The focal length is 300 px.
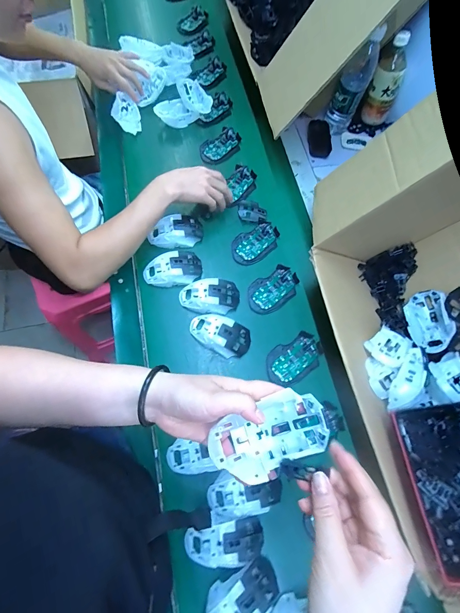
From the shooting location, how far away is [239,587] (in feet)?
1.390

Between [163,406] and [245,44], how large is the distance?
0.920m

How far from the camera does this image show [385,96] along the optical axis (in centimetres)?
74.7

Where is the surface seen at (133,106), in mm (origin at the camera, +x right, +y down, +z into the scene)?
(-246, -511, 767)

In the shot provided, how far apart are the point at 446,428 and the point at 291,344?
0.261m

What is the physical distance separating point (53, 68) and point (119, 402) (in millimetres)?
1129

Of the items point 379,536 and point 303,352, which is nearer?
point 379,536

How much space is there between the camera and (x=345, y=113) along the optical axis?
739 millimetres

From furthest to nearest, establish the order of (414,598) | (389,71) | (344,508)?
1. (389,71)
2. (414,598)
3. (344,508)

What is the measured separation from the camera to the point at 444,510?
38.3cm

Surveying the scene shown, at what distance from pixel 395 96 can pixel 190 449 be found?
36.52 inches

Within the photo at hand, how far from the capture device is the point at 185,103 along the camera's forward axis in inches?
30.07

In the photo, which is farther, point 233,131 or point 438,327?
point 233,131

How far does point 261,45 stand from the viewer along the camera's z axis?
0.742m

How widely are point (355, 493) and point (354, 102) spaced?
2.714ft

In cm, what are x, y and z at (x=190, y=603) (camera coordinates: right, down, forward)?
(-5.9, 44.2, 44.7)

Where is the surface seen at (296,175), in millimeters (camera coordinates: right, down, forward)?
(164, -323, 739)

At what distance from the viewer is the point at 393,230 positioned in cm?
51.3

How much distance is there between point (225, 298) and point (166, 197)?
21.8 centimetres

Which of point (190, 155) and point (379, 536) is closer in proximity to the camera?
point (379, 536)

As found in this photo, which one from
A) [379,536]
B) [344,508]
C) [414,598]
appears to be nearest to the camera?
[379,536]

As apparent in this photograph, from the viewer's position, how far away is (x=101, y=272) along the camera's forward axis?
539 mm

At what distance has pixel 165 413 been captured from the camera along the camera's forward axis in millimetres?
286
